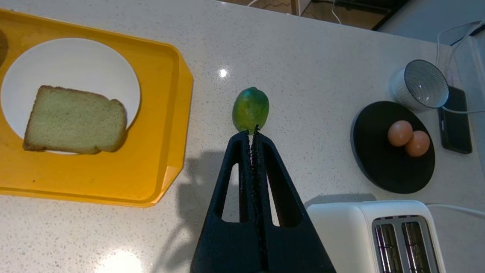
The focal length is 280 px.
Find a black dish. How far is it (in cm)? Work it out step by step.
Pixel: (380, 170)
Edges: (365, 107), (420, 189)
Size in the image = sqrt((420 - 365)^2 + (189 - 107)^2) = 99 px
Physical size: about 20.4 cm
Distance from the camera = focal length * physical size / size in the image = 280 * 20.4 / 99 = 57.7 cm
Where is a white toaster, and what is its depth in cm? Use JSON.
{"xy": [384, 244], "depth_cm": 35.5}
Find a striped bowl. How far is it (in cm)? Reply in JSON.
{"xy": [420, 88], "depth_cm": 61.0}
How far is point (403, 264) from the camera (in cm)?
35.3
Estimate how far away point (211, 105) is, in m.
0.514
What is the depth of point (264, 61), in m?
0.567
